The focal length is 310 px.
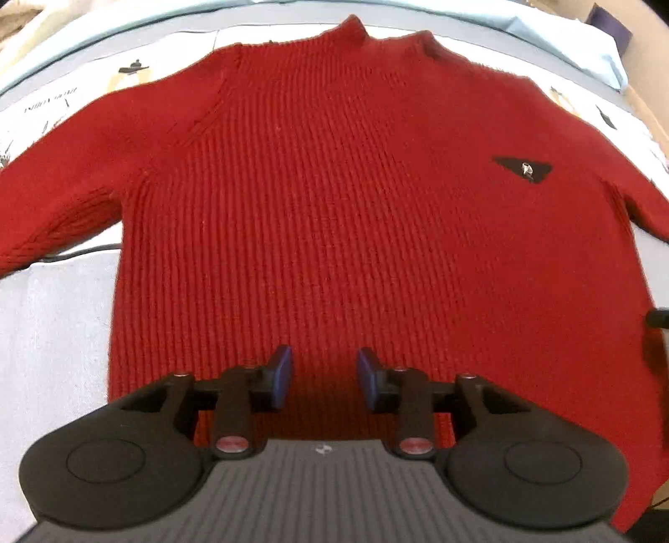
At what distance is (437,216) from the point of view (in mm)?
191

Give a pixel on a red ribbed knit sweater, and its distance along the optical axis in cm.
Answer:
[334, 200], 18.7 cm

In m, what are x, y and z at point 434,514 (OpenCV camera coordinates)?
(0.018, 0.041, 0.040)

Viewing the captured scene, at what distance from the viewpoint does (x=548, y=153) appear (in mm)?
237

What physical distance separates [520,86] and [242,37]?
1.103ft

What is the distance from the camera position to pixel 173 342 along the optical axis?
150 mm

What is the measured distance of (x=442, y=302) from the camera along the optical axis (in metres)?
0.17

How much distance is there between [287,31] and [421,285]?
0.33 meters

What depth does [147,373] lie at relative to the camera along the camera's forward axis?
0.463ft

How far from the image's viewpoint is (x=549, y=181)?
22.2 cm

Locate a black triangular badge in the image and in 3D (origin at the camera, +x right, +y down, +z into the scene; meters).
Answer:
[522,168], at (0.169, -0.096, 0.221)

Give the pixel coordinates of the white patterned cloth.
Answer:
(54, 334)

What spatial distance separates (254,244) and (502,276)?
0.16 metres

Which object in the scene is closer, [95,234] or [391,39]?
[95,234]

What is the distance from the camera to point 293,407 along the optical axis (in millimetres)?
142

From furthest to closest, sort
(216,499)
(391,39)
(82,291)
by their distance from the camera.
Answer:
(391,39)
(82,291)
(216,499)

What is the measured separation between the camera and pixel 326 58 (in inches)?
9.20

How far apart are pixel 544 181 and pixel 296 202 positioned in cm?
21.8

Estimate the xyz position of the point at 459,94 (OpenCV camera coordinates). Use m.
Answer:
(0.128, -0.180, 0.247)

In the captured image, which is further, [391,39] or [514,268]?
[391,39]
